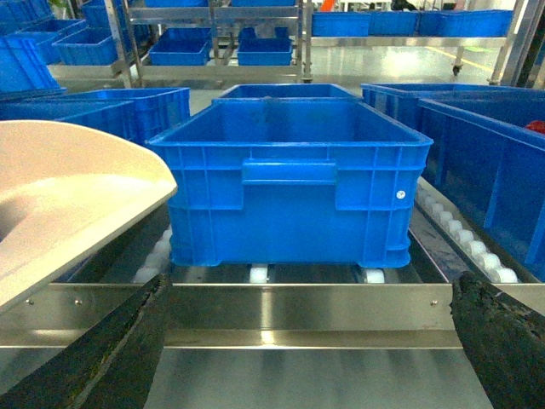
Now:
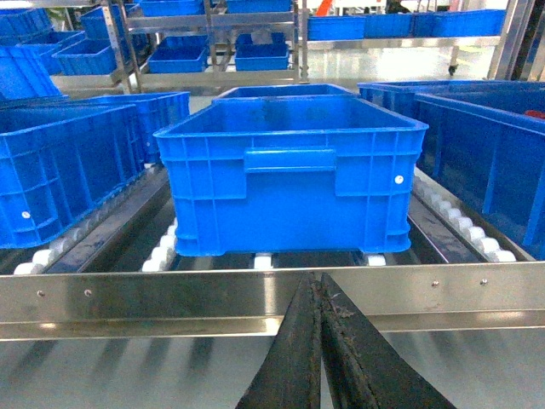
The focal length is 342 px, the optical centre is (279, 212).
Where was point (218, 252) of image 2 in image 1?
[213, 262]
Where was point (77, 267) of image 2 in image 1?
[68, 275]
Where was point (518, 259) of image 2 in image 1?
[519, 278]
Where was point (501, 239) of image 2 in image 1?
[503, 255]
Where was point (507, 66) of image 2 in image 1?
[515, 69]
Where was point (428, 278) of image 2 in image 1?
[427, 297]
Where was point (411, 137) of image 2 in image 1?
[415, 152]
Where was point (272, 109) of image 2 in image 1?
[273, 111]
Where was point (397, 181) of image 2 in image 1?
[398, 196]
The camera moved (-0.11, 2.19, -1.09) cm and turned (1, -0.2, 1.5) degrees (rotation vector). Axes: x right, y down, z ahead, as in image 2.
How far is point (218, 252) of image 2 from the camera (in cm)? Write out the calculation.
Match in image 1: (213, 262)
Lens distortion: small
Without the rotation = (213, 262) rotated by (-1, 0.2, -1.5) degrees = (215, 270)
Disparity in y = 270 - 252 = 18 px
Pixels from centre = 270 - 212 = 58 px
Depth = (focal length * move down - pixels from centre * move ahead) / disparity = (342 * 2.19 - 58 * (-1.09)) / 18 = (748.98 - (-63.22)) / 18 = 812.2 / 18 = 45.1 cm
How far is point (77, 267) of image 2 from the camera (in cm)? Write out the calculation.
Match in image 1: (68, 275)
Lens distortion: small
Without the rotation = (68, 275) rotated by (-1, 0.2, -1.5) degrees = (71, 287)
Disparity in y = 287 - 267 = 20 px
Pixels from centre = 287 - 212 = 75 px
Depth = (focal length * move down - pixels from centre * move ahead) / disparity = (342 * 2.19 - 75 * (-1.09)) / 20 = (748.98 - (-81.75)) / 20 = 830.73 / 20 = 41.5 cm
